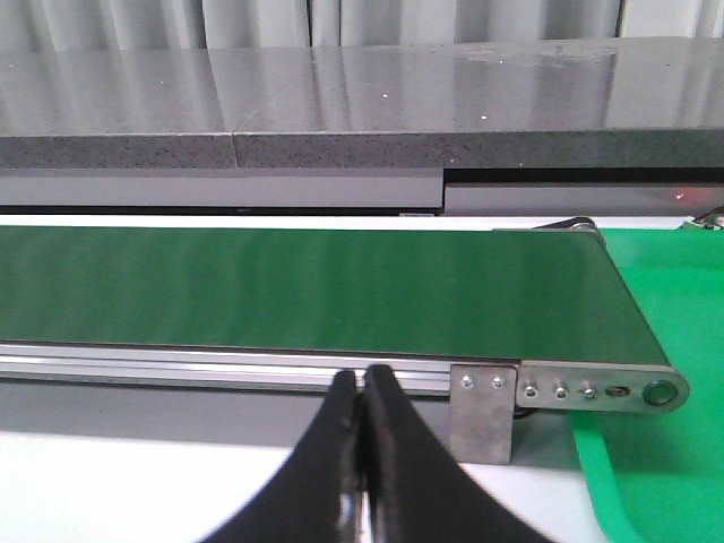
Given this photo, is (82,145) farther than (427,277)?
Yes

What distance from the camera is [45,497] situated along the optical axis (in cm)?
31.1

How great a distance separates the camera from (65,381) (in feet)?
1.19

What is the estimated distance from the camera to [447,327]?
0.31 meters

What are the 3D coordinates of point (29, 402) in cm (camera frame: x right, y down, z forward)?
(-22.1, 9.7, 37.8)

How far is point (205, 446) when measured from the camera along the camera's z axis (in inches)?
13.35

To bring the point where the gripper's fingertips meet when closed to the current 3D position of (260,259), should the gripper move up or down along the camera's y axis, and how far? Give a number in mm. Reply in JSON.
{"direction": "up", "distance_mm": 31}

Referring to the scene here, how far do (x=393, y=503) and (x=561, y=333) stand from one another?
0.26 metres

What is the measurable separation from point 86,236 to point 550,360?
35.1cm

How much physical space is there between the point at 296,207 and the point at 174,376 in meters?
0.34

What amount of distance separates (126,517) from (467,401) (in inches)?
7.53

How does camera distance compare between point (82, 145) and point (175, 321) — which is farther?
point (82, 145)

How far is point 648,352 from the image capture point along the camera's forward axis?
11.29 inches

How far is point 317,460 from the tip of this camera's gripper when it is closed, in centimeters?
3.9

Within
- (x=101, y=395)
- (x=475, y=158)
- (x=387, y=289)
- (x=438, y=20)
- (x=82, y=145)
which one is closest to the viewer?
(x=387, y=289)

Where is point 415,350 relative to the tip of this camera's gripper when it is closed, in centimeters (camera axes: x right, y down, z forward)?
(2.8, 1.7, 18.2)

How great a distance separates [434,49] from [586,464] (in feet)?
2.95

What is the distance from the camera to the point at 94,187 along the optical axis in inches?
25.18

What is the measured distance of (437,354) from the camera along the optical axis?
29.4 cm

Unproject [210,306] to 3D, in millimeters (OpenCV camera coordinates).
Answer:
(-91, 29, 344)

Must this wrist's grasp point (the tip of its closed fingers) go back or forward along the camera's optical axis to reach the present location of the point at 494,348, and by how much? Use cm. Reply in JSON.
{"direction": "forward", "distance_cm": 17.9}

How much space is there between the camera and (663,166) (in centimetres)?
55.2

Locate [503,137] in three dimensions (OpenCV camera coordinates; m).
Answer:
(0.145, -0.120, 0.555)

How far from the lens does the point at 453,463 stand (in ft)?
0.26

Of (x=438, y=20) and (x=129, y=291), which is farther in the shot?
(x=438, y=20)

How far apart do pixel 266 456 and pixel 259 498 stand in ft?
0.91

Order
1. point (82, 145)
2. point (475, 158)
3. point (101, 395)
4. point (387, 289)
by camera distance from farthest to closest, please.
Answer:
point (82, 145)
point (475, 158)
point (101, 395)
point (387, 289)
